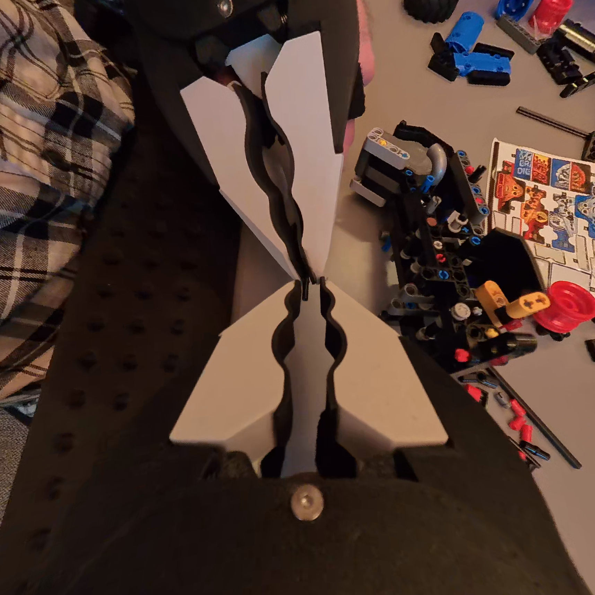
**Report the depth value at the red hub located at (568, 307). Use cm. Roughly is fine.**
18

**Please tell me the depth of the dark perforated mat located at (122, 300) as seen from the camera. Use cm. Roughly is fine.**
18

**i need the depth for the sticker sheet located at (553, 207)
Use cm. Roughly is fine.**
23

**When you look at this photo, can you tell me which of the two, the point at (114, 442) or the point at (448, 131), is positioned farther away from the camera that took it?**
point at (448, 131)

